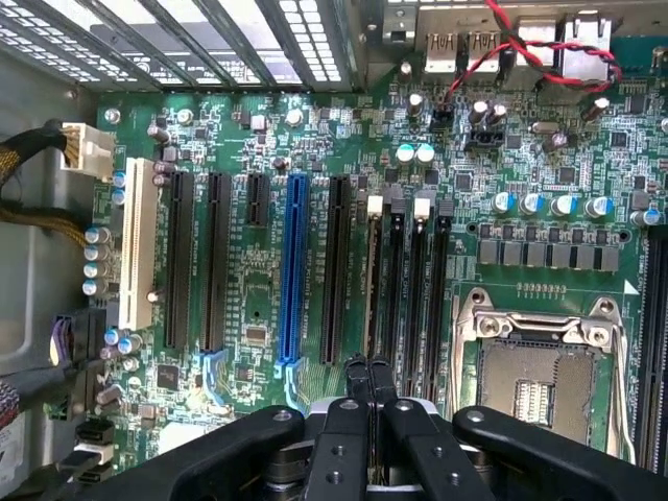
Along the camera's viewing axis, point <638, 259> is 18 centimeters out.
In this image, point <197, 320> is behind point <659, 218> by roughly 4 centimeters.
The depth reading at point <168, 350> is 22 centimeters.
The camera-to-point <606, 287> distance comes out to 18 centimeters.
